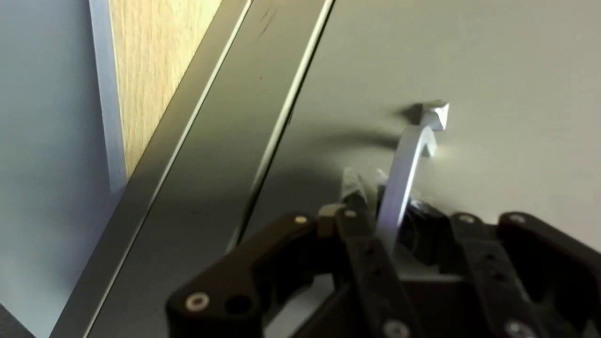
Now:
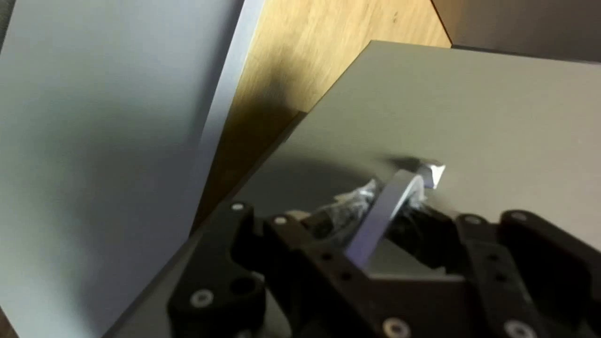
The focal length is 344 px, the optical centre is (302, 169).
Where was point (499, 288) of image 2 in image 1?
on the gripper
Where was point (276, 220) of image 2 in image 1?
on the gripper
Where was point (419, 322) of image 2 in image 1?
on the gripper
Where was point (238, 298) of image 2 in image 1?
on the gripper
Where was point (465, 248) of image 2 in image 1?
on the gripper
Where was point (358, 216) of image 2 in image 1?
on the gripper
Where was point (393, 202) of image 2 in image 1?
moved
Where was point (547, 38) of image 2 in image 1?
out of view
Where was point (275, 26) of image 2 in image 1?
out of view
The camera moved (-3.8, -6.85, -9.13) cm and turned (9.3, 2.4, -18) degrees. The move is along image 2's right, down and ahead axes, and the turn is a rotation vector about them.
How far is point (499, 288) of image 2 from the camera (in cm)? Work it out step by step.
In image 1: it moves with the camera, so can't triangulate
Depth ≈ 8.1 cm
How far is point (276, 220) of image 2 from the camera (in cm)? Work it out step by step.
In image 1: it moves with the camera, so can't triangulate
Depth ≈ 12.1 cm
